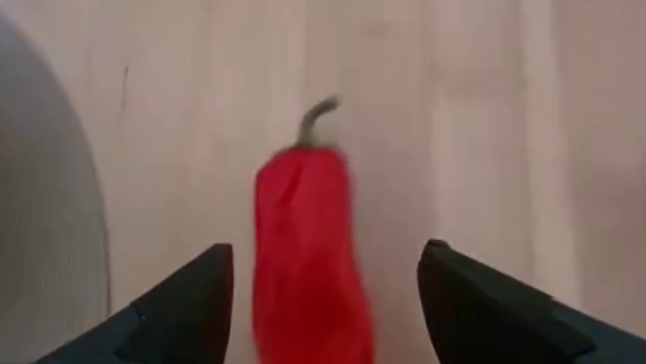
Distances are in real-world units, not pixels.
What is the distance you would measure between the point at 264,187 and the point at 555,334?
0.298 ft

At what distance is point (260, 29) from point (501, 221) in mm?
116

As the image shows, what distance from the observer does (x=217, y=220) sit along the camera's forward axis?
16.8 cm

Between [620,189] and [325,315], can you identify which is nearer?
[325,315]

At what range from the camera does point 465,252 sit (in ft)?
0.52

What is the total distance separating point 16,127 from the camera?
184 millimetres

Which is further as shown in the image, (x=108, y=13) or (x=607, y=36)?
(x=108, y=13)

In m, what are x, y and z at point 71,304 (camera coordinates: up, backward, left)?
(-0.044, -0.163, 0.092)

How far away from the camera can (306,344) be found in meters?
0.12

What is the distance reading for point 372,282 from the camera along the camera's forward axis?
157 mm

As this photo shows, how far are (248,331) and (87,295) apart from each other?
0.06m

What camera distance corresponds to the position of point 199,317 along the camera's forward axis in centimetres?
7.3

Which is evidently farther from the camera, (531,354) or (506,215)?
(506,215)

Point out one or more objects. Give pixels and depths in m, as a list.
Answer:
- pepper (313, 318): 0.123 m

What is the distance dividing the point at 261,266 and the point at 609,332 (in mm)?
86

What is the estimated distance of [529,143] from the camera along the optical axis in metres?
0.17

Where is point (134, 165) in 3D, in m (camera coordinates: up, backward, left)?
(0.006, -0.176, 0.073)

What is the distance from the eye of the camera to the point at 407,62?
17.8 cm
